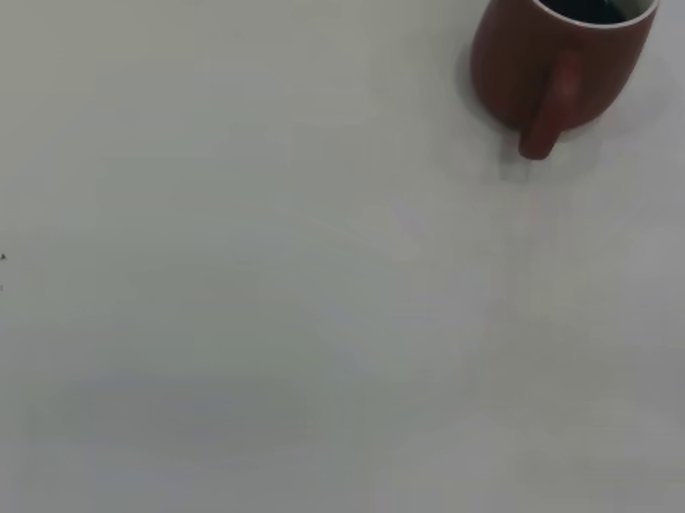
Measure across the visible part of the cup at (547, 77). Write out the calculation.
Real size ~ 9.0 cm
Opposite edges: (471, 77), (628, 77)
Size in the image = 628 - 471 = 157 px
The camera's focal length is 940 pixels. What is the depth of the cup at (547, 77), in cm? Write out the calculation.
Distance = focal length * real size / size in the image = 940 * 9.0 / 157 = 53.9 cm
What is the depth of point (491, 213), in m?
0.55
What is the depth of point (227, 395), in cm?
49.9
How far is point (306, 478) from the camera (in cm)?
48.0
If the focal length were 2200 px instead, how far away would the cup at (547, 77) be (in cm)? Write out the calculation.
Distance = focal length * real size / size in the image = 2200 * 9.0 / 157 = 126.1 cm
